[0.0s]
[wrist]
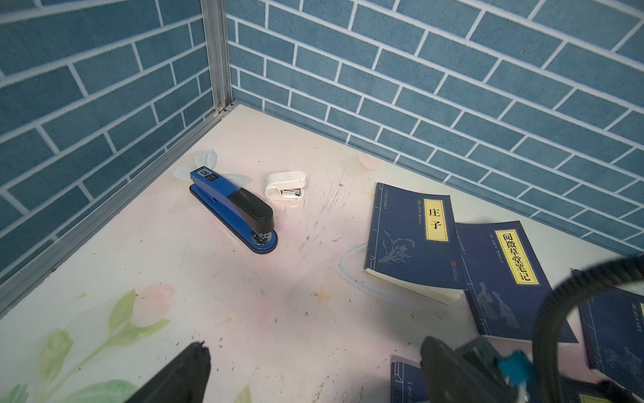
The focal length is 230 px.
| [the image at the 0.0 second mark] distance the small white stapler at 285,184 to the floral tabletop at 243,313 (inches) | 6.9 |
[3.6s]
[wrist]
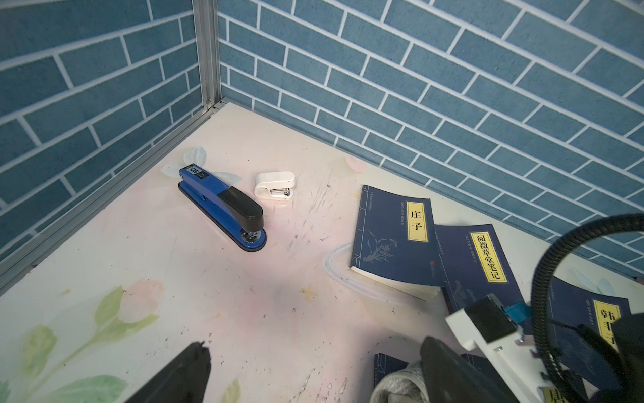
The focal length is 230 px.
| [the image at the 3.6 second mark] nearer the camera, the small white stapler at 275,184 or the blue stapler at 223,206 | blue stapler |
